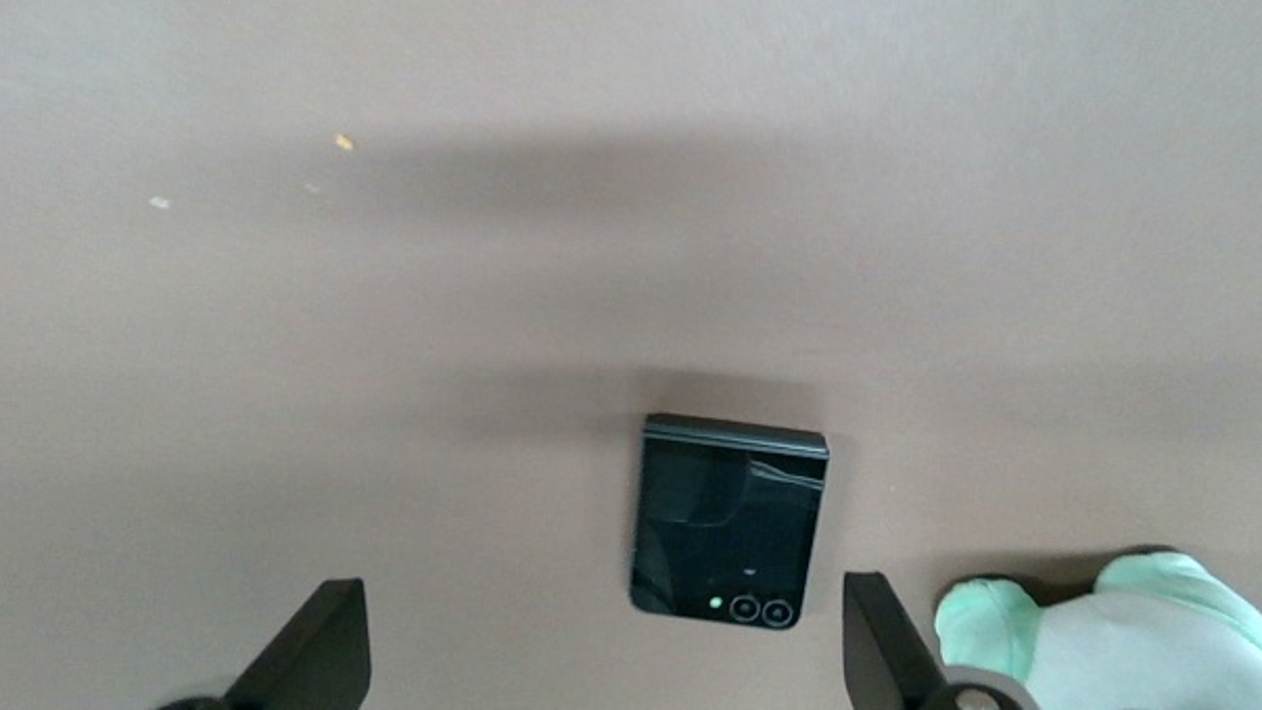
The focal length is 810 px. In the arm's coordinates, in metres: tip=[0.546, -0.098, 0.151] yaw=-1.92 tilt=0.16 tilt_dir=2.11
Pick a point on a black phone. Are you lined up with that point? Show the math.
Black phone: at (730, 491)
Where the gripper would land: (667, 356)
Offset right in the picture ≈ 0.025 m
Offset up in the picture ≈ -0.048 m
Picture right, in the arm's axes = (cos(yaw), sin(yaw)) = (cos(-1.92), sin(-1.92)) = (-0.342, -0.940)
Picture up, in the arm's axes = (-sin(yaw), cos(yaw)) = (0.940, -0.342)
Move = offset right × picture right + offset up × picture up = 0.025 × (-0.342, -0.940) + (-0.048) × (0.940, -0.342) = (-0.054, -0.007) m
Target = tip + move = (0.546, -0.098) + (-0.054, -0.007) = (0.492, -0.105) m
Distance to move = √((-0.054)² + (-0.007)²) = 0.054 m
Lined up (within 0.02 m)? 0.054 ≥ 0.02, so no
